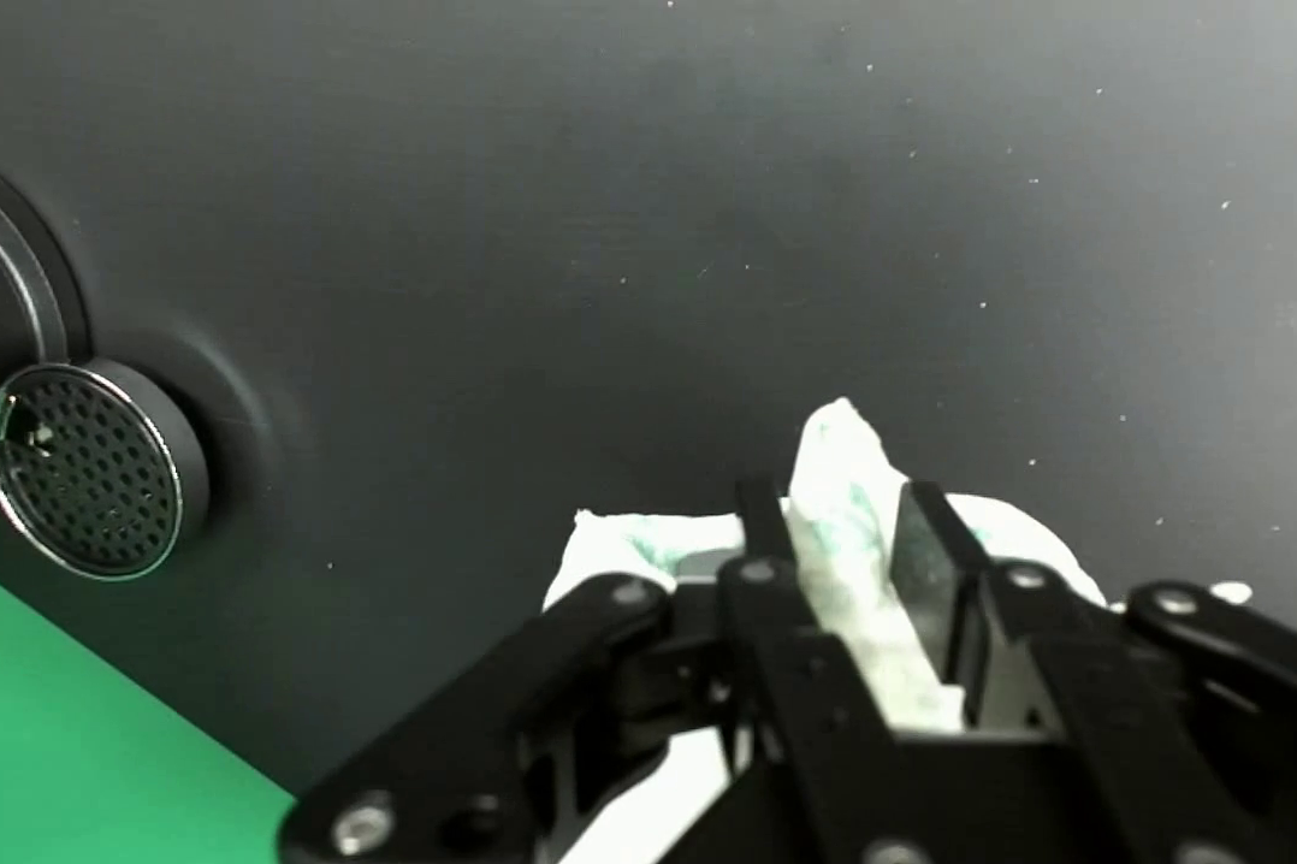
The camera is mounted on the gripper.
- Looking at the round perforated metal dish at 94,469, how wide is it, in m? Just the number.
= 0.089
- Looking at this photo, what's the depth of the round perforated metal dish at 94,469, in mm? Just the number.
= 346
